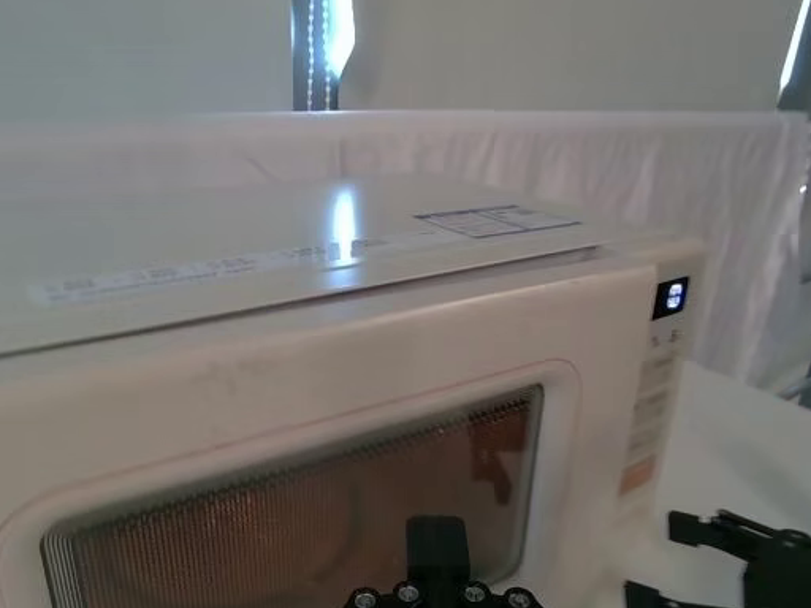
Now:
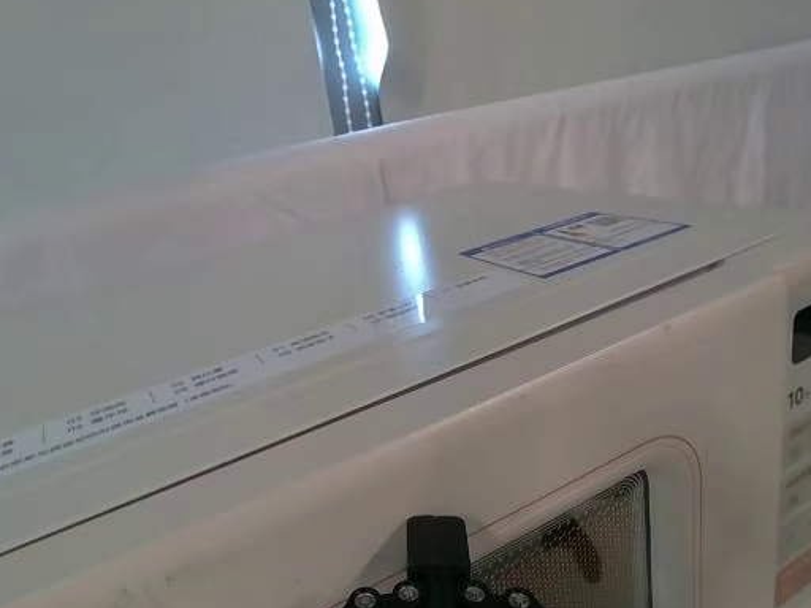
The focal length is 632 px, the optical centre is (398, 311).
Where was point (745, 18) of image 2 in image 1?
[652, 83]
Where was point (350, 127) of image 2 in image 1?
[310, 105]
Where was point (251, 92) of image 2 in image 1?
[226, 58]
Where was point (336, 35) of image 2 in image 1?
[311, 23]
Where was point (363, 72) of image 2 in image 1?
[329, 60]
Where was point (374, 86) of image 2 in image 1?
[336, 75]
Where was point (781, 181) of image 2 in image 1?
[659, 223]
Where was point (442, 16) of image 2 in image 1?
[405, 27]
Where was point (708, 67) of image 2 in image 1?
[616, 117]
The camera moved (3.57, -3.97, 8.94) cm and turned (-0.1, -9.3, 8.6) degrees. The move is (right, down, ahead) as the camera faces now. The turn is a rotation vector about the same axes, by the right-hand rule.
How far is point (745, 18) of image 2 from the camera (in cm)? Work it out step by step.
Same point in image 1: (652, 83)
Lens distortion: small
With the camera's turn undone = (652, 83) rotated by (0.1, 9.3, -8.6) degrees = (739, 17)
Parallax in x = 739 − 745 = -6 px, too small to triangulate
Estimated depth ≈ 103.6 cm
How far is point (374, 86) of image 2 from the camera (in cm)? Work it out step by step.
Same point in image 1: (336, 75)
Lens distortion: small
With the camera's turn undone = (336, 75) rotated by (0.1, 9.3, -8.6) degrees = (404, 80)
Parallax in x = 404 − 374 = 30 px
Pixels from centre = 404 − 398 = 6 px
Depth = (focal length × move right − pixels from centre × move ahead) ÷ parallax = (632 × 3.57 − 6 × 8.94) ÷ 30 = (2256.24 − 53.64) ÷ 30 = 2202.6 ÷ 30 = 73.4 cm
